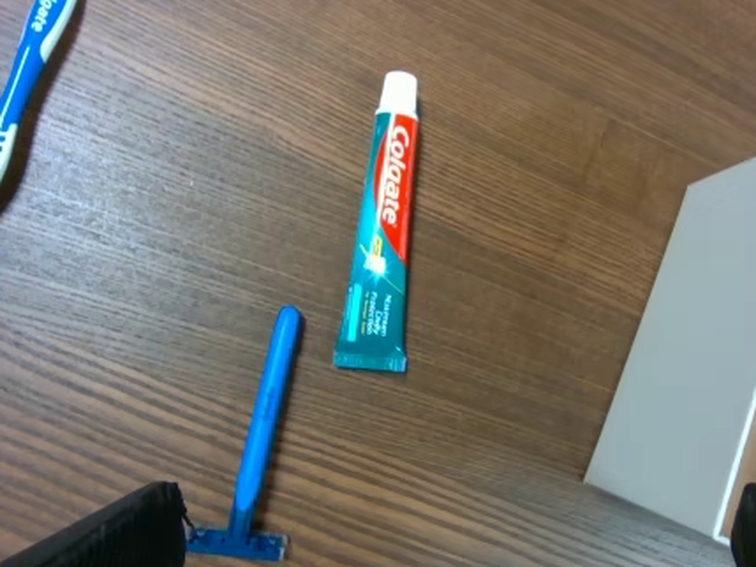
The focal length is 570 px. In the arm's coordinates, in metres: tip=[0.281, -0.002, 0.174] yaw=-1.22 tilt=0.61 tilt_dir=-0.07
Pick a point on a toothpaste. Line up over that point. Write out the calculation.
Toothpaste: at (369, 340)
Going straight down, the gripper lands at: (352, 417)
Error right in the picture ≈ 0.006 m
Error up in the picture ≈ 0.036 m
Picture right, in the arm's axes = (cos(yaw), sin(yaw)) = (cos(-1.22), sin(-1.22)) = (0.344, -0.939)
Picture up, in the arm's axes = (-sin(yaw), cos(yaw)) = (0.939, 0.344)
Move = error right * picture right + error up * picture up = 0.006 * (0.344, -0.939) + 0.036 * (0.939, 0.344) = (0.036, 0.007) m
Goal = tip + move = (0.281, -0.002) + (0.036, 0.007) = (0.317, 0.005) m
Distance to move = sqrt(0.036^2 + 0.007^2) = 0.037 m
Lined up already (within 0.02 m)? 0.037 >= 0.02, so no
